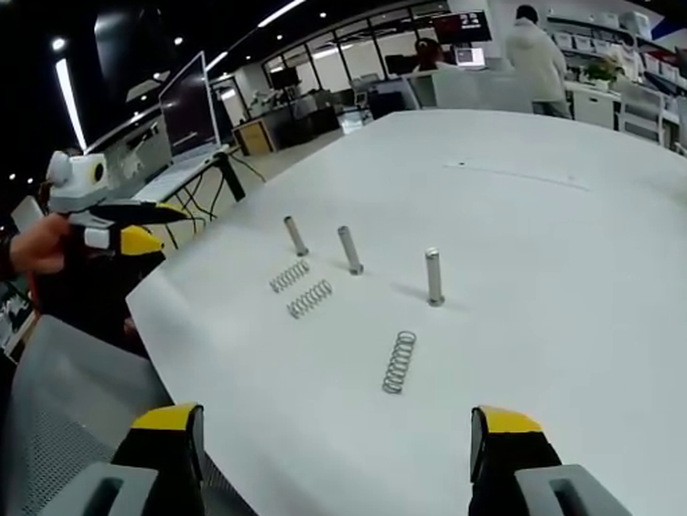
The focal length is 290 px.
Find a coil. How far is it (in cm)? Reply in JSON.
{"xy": [288, 278], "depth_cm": 36.1}
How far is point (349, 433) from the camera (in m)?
0.194
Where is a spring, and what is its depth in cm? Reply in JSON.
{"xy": [406, 341], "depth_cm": 23.9}
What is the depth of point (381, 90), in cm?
395.3
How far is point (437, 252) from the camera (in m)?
0.223
